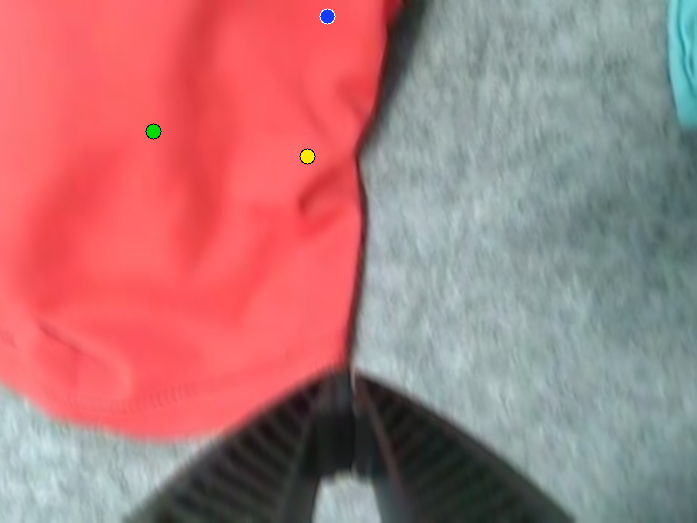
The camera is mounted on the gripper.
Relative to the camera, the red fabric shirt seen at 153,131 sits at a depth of 20.8 cm.
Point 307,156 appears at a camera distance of 21.7 cm.
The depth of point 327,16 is 19.8 cm.
